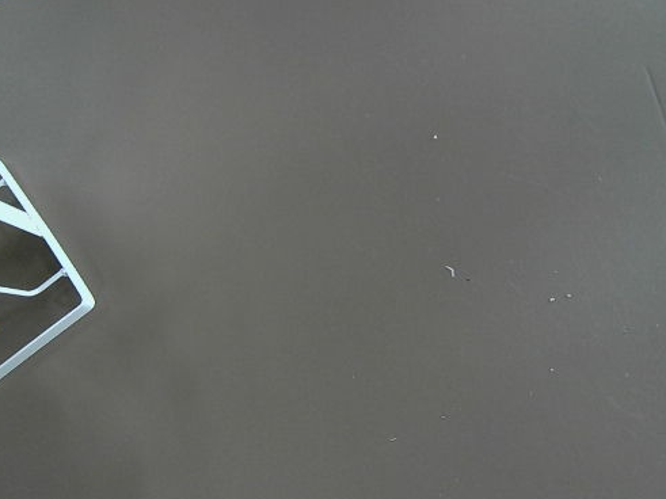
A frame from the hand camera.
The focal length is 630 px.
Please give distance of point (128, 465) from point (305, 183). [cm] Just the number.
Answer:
20.6
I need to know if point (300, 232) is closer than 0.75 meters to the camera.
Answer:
yes
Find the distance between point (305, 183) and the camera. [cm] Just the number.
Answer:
40.7
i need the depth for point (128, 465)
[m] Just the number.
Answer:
0.383
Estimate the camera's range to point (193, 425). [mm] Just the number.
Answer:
383
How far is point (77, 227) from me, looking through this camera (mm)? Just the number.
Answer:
419
